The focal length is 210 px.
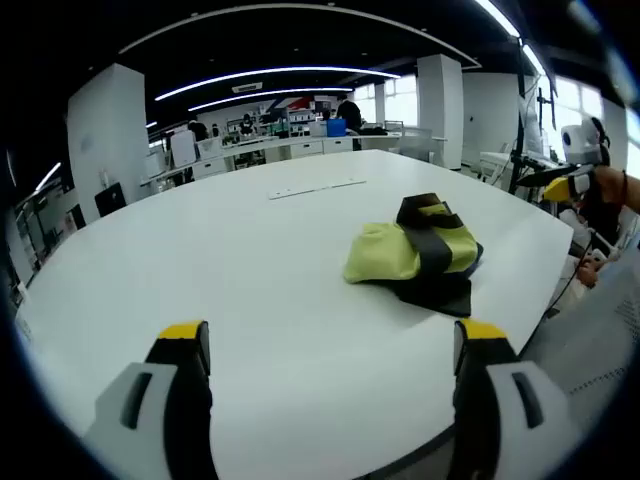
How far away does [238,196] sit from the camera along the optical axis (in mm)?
607

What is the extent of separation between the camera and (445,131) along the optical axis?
132.30 inches

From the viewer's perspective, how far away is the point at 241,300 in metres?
0.24

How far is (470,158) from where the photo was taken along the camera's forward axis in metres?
3.87

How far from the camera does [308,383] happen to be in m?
0.15

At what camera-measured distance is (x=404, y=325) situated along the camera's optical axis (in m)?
0.19

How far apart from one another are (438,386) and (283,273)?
0.24 meters

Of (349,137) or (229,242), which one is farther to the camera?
(349,137)

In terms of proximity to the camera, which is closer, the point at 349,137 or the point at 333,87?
the point at 349,137

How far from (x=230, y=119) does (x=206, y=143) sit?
15.023 feet

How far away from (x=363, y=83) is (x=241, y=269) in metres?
7.24

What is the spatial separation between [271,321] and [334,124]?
106.08 inches

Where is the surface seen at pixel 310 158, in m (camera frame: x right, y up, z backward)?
(-0.101, 0.412, -1.058)

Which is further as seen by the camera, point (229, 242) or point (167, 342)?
point (229, 242)

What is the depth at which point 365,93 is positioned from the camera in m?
5.57

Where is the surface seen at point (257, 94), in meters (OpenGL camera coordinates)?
(-2.145, 4.222, -4.963)

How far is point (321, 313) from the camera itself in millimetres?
221

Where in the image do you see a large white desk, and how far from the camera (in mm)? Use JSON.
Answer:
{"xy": [251, 260], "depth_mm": 322}
